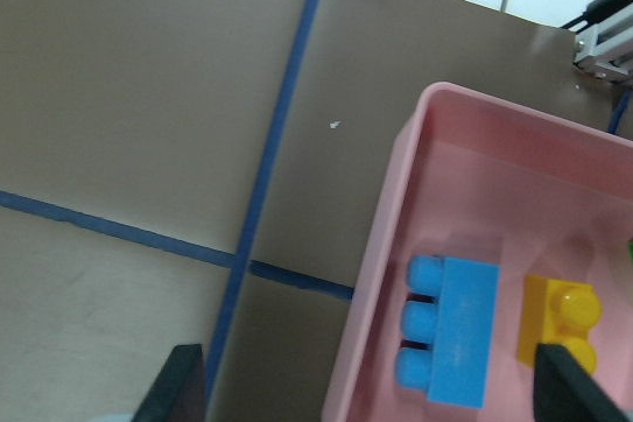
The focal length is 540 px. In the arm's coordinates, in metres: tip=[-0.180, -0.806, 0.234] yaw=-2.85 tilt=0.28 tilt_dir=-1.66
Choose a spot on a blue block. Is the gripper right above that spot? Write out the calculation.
Blue block: pixel (456, 324)
Spot straight below the gripper: (317, 285)
Offset right in the image ~ 0.090 m
Offset up in the image ~ -0.025 m
Image right, in the arm's axes = (cos(yaw), sin(yaw)) = (cos(-2.85), sin(-2.85)) = (-0.958, -0.287)
Image up, in the arm's axes = (-sin(yaw), cos(yaw)) = (0.287, -0.958)
Move = offset right * image right + offset up * image up = 0.090 * (-0.958, -0.287) + (-0.025) * (0.287, -0.958) = (-0.093, -0.002) m
Goal = tip + move = (-0.180, -0.806) + (-0.093, -0.002) = (-0.273, -0.808) m
Distance to move = sqrt((-0.093)**2 + (-0.002)**2) = 0.093 m
Lined up (within 0.02 m)? 0.093 >= 0.02, so no
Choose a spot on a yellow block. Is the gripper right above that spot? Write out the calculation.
Yellow block: pixel (562, 310)
Spot straight below the gripper: (317, 285)
Offset right in the image ~ 0.153 m
Offset up in the image ~ -0.015 m
Image right, in the arm's axes = (cos(yaw), sin(yaw)) = (cos(-2.85), sin(-2.85)) = (-0.958, -0.287)
Image up, in the arm's axes = (-sin(yaw), cos(yaw)) = (0.287, -0.958)
Move = offset right * image right + offset up * image up = 0.153 * (-0.958, -0.287) + (-0.015) * (0.287, -0.958) = (-0.151, -0.030) m
Goal = tip + move = (-0.180, -0.806) + (-0.151, -0.030) = (-0.331, -0.836) m
Distance to move = sqrt((-0.151)**2 + (-0.030)**2) = 0.154 m
Lined up (within 0.02 m)? 0.154 >= 0.02, so no
